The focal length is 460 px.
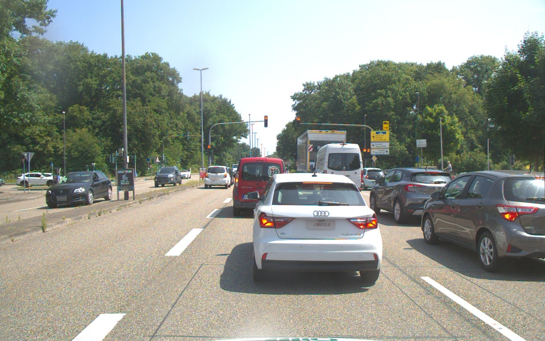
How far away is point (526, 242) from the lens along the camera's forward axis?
6543 mm

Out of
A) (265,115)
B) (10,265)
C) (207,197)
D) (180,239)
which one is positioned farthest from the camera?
(265,115)

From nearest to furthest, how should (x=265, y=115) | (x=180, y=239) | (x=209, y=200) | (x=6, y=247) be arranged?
1. (x=6, y=247)
2. (x=180, y=239)
3. (x=209, y=200)
4. (x=265, y=115)

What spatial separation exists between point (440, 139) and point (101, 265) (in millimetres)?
40589

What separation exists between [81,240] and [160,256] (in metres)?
2.48

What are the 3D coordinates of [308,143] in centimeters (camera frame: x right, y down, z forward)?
(206, -151, 2987)

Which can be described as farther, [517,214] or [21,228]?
[21,228]

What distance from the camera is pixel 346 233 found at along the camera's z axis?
5.73 metres

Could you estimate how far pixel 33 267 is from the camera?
22.5ft

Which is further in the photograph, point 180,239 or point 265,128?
point 265,128

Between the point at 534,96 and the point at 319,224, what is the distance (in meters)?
20.1

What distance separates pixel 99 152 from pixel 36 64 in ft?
137

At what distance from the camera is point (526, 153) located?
26352 mm

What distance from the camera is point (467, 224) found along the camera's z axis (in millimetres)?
7844

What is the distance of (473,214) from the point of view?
761cm

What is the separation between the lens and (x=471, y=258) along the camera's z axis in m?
7.90

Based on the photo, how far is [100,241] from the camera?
9.13 m

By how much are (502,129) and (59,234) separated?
23.7 meters

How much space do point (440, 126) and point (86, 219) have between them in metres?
37.2

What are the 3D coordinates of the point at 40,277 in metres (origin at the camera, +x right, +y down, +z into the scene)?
(-3.22, 1.43, 6.24)

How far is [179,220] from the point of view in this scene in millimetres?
12976

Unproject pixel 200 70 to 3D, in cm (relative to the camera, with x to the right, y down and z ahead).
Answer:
(-727, -879, 4363)

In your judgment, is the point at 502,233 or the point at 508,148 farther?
the point at 508,148
